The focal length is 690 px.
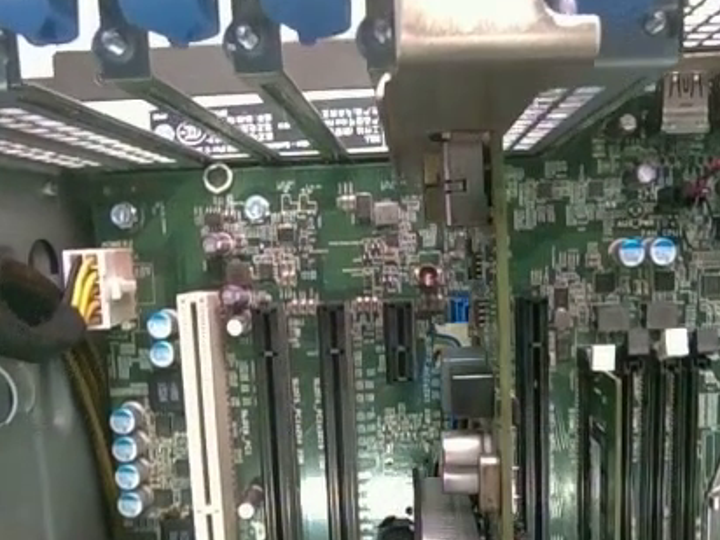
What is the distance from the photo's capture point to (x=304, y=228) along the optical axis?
218mm

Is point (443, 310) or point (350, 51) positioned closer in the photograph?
point (350, 51)

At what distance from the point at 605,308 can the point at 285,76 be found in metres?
0.134

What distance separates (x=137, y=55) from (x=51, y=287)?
0.105 m

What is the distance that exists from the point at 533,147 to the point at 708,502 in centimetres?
12.6

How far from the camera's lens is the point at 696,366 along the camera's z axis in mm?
196

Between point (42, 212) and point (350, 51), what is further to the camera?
point (42, 212)

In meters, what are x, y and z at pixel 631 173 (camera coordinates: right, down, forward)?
(0.081, -0.029, 0.202)

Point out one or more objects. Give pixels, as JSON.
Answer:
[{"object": "gpu", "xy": [486, 46]}]

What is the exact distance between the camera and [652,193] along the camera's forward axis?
0.684 ft

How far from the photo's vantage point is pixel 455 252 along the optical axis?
0.702 ft

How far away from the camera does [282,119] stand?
0.154 meters

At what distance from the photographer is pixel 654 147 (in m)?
0.208

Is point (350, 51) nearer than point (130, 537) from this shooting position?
Yes

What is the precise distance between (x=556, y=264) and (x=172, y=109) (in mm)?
126

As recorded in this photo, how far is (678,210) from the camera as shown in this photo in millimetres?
208

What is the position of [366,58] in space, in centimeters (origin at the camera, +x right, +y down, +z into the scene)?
(0.1, -3.2, 10.9)

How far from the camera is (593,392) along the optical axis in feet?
0.686
